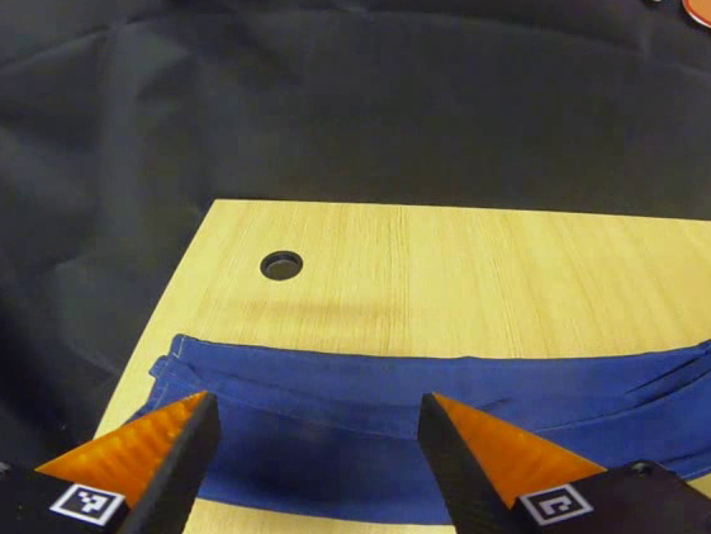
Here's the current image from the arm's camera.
[INFO] the cuffs at [167, 377] z-depth (mm): 380
[INFO] the wooden table at [472, 259] camera range (mm): 554
[INFO] point [67, 132] camera distance (mm): 454
[INFO] larger camera distance point [352, 130] or point [380, 189]: point [380, 189]
[INFO] camera depth of point [349, 277] (mm): 524
[INFO] depth to point [421, 477] (mm): 309
[INFO] point [308, 453] z-depth (mm): 327
